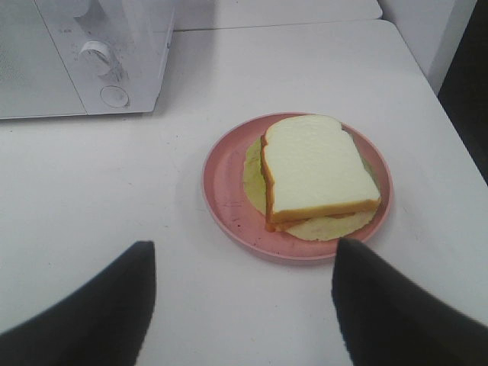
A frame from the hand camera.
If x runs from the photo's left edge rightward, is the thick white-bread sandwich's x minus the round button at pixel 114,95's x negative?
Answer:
no
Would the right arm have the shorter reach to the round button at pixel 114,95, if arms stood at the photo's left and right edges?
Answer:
no
